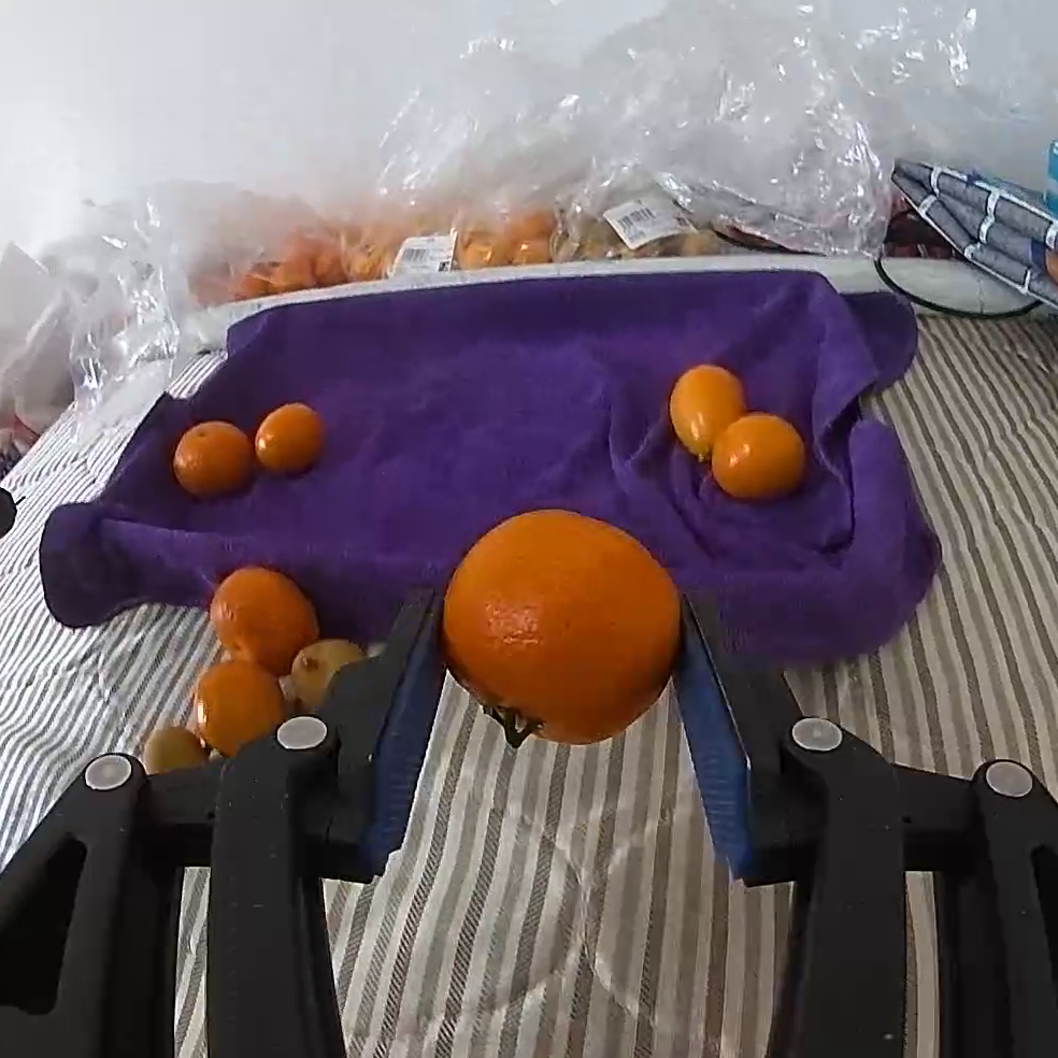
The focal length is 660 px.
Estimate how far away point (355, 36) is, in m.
0.45
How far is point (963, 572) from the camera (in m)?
0.20
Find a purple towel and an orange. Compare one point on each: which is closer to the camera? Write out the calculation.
Purple towel: at (477, 403), depth ≈ 32.4 cm
Orange: at (560, 612), depth ≈ 10.1 cm
Compare the depths: 10.1 < 32.4
Closer to the camera: orange
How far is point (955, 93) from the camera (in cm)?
26.9
